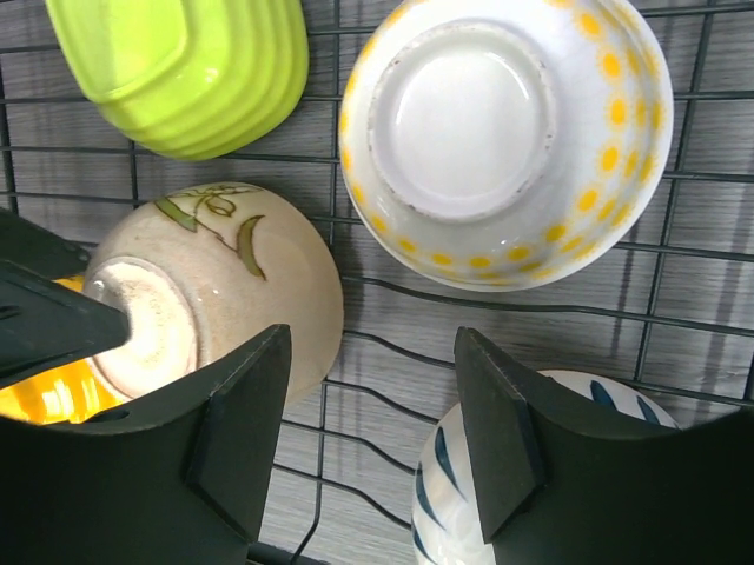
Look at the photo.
To slide the yellow-dotted cream bowl at (507,124) toward the centre of the photo, which side of it should I push, right or left?
Answer: right
Compared with panning right, does panning the camera left carry more or less chance of the lime-green bowl at (194,77) blocking the middle of the view?
Answer: more
If the photo were mistakenly rotated 180 degrees and then flipped top-to-bottom, which side of centre would the yellow-dotted cream bowl at (507,124) be on, right or left?
Answer: left
